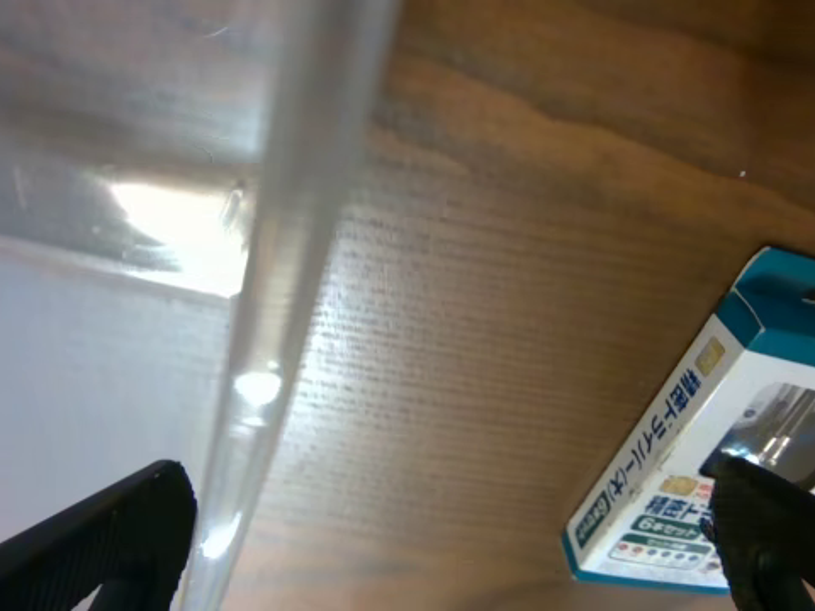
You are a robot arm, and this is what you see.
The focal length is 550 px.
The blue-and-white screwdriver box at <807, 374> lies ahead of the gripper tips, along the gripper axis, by 2.9 inches.
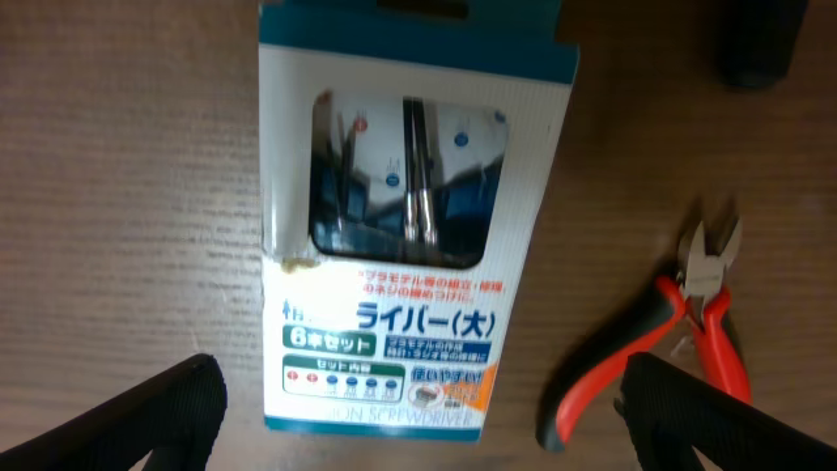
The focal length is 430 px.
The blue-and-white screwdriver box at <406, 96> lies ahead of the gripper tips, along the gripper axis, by 1.4 inches.
